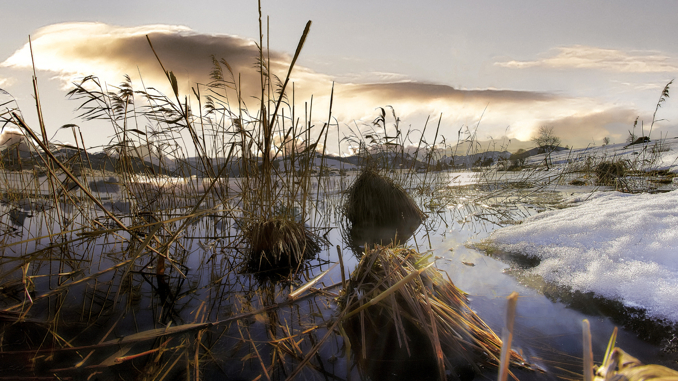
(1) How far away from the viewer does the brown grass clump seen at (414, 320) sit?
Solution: ~1065 mm.
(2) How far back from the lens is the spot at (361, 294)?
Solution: ~1130 mm.
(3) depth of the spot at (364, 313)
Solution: ~1137 mm.
